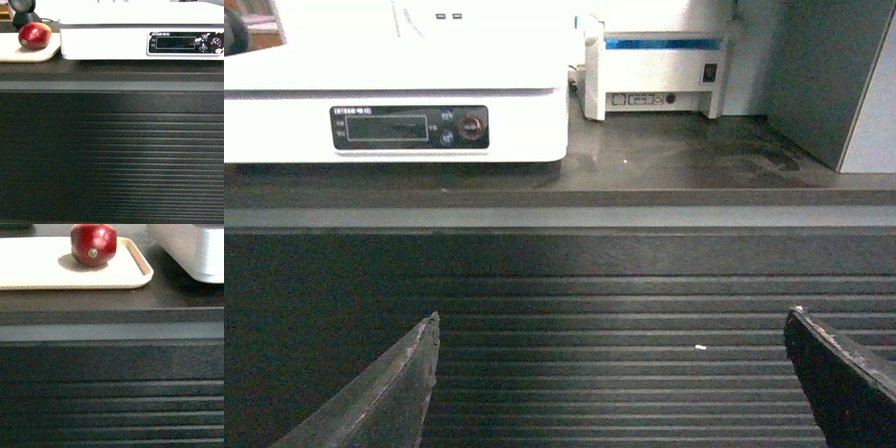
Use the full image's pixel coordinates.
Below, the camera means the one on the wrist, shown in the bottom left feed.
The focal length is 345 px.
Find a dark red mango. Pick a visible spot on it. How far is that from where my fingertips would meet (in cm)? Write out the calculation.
Where the fingertips would meet: pixel (104, 435), depth ≈ 10.0 cm
Dark red mango: pixel (92, 243), depth ≈ 42.5 cm
Ahead = object depth − fingertip depth = 42.5 − 10.0 = 32.5 cm
Right of the fingertips ≈ 1.4 cm
Down from the fingertips ≈ -16.4 cm
Straight-line distance = √(ahead² + right² + down²) = √(32.5² + 1.4² + (-16.4)²) = 36.4 cm
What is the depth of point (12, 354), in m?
0.363
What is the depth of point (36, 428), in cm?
40.7
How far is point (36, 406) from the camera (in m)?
0.392
